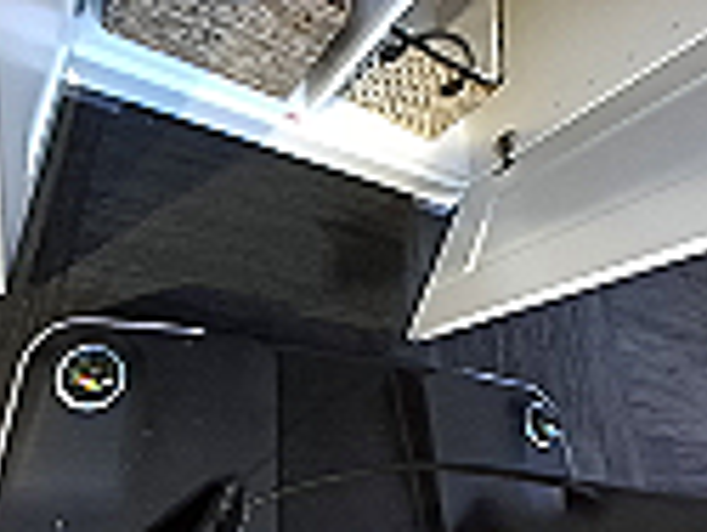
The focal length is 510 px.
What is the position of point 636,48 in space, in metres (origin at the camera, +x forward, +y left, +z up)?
(0.825, -0.432, 0.334)

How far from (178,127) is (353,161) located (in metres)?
0.33

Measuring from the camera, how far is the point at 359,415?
582 millimetres

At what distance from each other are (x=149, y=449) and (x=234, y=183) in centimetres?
54.7

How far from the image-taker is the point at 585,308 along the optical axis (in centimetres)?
127.9

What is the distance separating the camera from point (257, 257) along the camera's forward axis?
0.84 metres

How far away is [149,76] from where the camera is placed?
30.25 inches

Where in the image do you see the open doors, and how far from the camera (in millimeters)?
(602, 212), 686 millimeters

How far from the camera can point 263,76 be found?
2.690 ft

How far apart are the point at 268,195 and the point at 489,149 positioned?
1.549 feet

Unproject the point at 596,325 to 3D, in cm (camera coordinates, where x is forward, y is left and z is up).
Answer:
(127.9, -58.7, -14.5)

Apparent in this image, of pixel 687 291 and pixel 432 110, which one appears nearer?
pixel 432 110

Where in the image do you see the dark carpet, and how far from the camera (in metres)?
(240, 212), 0.852 metres

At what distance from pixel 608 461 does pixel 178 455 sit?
1.05 meters

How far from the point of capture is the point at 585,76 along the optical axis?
2.947 ft

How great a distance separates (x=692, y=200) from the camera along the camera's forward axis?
574mm

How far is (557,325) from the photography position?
47.19 inches

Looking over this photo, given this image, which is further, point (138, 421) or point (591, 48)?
point (591, 48)
